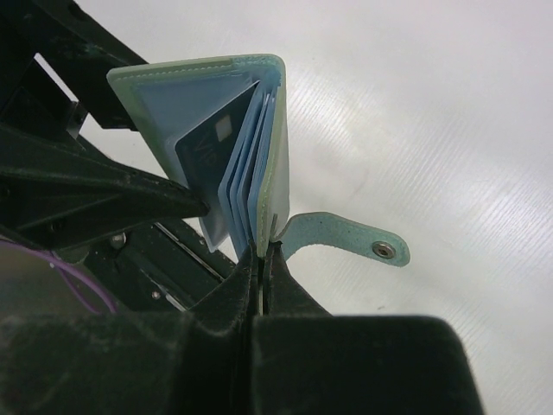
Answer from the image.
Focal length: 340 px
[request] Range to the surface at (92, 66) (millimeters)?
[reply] 154 mm
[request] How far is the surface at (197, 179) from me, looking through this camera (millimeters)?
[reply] 165 mm
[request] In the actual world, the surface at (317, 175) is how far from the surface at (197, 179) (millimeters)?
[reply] 245 mm
